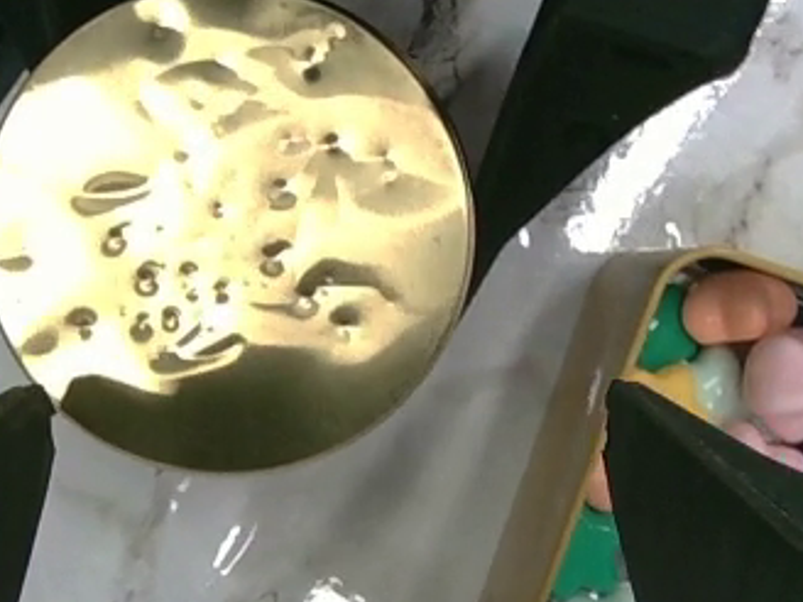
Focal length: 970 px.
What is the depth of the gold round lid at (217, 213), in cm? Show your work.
Physical size ≈ 8.0 cm
Edges: (115, 8), (334, 446)
Apparent size = √((334 − 115)² + (446 − 8)²) = 490 px
Depth = focal length × physical size / apparent size = 970 × 8.0 / 490 = 15.8 cm
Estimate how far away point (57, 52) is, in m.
0.158
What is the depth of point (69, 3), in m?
0.172
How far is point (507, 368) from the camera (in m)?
0.226
